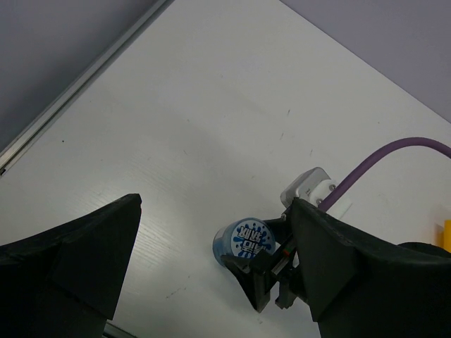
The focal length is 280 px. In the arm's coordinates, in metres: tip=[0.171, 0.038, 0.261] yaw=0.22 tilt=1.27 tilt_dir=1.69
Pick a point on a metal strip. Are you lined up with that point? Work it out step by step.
Metal strip: at (17, 148)
Going straight down, the gripper lands at: (158, 247)
Error right in the picture: about -0.195 m
Error up in the picture: about 0.118 m
Picture right, in the arm's axes = (cos(yaw), sin(yaw)) = (cos(0.22), sin(0.22)) = (0.976, 0.218)
Picture up, in the arm's axes = (-sin(yaw), cos(yaw)) = (-0.218, 0.976)
Move = error right * picture right + error up * picture up = -0.195 * (0.976, 0.218) + 0.118 * (-0.218, 0.976) = (-0.216, 0.073) m
New position = tip + move = (0.171, 0.038) + (-0.216, 0.073) = (-0.045, 0.111) m
Length of the move = sqrt((-0.216)^2 + 0.073^2) = 0.228 m
Lined up (within 0.02 m)? 0.228 >= 0.02, so no
